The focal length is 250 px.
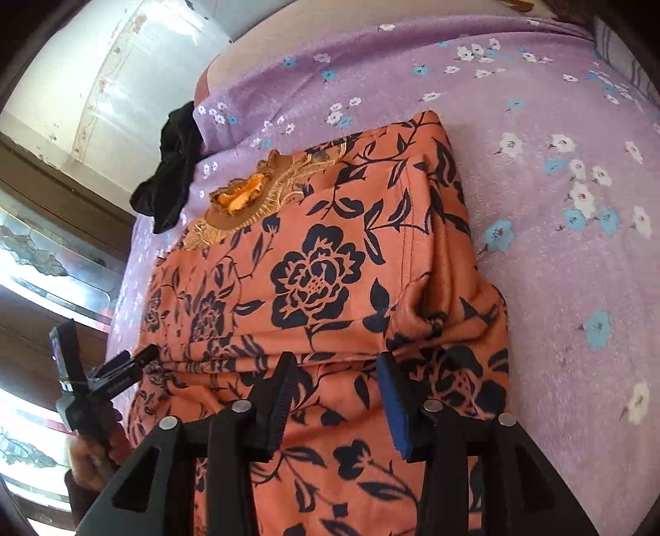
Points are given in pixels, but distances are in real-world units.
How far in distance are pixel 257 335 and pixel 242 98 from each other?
17.16 inches

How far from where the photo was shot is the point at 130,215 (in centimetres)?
92.8

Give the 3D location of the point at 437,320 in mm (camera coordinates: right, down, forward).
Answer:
(48, 14, 111)

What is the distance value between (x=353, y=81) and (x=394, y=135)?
0.218 meters

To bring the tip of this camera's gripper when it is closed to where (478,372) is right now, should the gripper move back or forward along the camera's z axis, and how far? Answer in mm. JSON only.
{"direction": "back", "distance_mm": 27}

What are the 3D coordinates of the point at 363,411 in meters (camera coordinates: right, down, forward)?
(0.015, 0.065, 0.124)

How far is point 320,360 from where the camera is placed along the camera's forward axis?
0.151 meters

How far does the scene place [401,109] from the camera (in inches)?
8.65

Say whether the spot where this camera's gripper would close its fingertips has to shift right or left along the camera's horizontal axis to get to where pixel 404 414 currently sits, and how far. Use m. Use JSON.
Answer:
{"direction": "right", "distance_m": 0.023}

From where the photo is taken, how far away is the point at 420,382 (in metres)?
0.124

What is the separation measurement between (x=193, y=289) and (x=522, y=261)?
12.11 inches

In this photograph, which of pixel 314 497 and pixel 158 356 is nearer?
pixel 314 497

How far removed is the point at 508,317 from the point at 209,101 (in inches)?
22.23

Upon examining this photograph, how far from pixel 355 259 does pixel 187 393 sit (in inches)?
8.21

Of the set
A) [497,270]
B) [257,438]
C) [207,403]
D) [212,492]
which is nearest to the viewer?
[212,492]

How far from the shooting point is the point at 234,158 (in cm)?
37.3

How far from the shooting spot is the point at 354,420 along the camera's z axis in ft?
0.427

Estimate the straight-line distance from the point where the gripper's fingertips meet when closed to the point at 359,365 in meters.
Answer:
0.021

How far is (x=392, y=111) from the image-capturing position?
0.744 feet

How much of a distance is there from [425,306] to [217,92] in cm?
51.8

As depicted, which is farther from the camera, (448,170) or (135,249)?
(135,249)

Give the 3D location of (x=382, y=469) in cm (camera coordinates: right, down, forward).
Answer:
(2.6, 9.7, 11.1)

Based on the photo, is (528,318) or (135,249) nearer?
(528,318)

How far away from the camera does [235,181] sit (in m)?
0.322

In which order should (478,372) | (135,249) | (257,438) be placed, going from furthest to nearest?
(135,249), (478,372), (257,438)

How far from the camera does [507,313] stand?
0.380ft

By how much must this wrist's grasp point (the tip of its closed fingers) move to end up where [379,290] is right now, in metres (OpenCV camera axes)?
(0.024, -0.036, 0.014)
